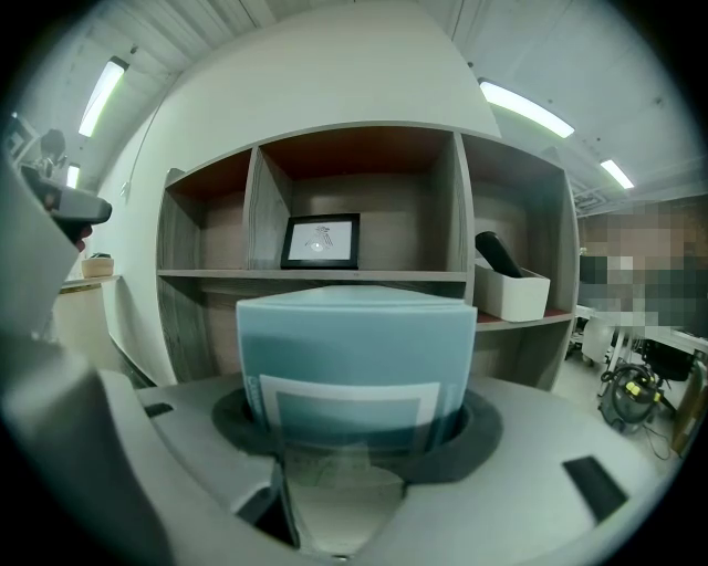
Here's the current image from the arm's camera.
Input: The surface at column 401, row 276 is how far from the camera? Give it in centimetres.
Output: 19.5 centimetres
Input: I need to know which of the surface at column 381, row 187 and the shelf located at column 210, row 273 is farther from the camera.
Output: the surface at column 381, row 187
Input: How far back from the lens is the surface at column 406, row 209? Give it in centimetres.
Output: 31.2 centimetres
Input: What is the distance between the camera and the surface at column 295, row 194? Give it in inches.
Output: 13.2 inches
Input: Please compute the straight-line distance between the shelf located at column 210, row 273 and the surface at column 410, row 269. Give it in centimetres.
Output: 35.8 centimetres
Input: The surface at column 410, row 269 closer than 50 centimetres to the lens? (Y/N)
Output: Y
